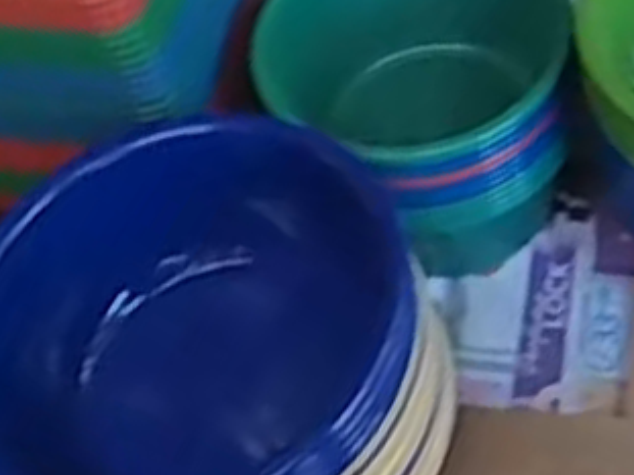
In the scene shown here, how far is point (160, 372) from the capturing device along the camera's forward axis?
5.883 ft

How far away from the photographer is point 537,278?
3.763ft

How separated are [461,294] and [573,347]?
11.3cm

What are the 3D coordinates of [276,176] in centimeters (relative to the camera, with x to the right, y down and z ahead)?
(-2.8, -4.4, 94.0)

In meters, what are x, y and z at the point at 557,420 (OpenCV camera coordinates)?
(0.195, 0.150, 1.040)

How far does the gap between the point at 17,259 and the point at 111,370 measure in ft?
3.078

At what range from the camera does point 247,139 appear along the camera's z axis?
3.091ft

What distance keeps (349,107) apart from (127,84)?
0.768ft

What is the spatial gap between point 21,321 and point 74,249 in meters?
0.059

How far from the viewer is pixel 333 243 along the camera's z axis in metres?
0.966

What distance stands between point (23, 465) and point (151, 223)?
195 mm

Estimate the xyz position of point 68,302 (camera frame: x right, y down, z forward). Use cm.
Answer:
(-16.3, 4.4, 90.4)

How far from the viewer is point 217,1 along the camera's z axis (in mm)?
1047

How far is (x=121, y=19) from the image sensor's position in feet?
3.165

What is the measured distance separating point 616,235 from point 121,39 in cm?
48.3

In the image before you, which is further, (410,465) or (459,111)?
(459,111)

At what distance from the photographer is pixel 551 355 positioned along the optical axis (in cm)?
111.3

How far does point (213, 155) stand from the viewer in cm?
93.8

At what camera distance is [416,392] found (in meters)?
0.900
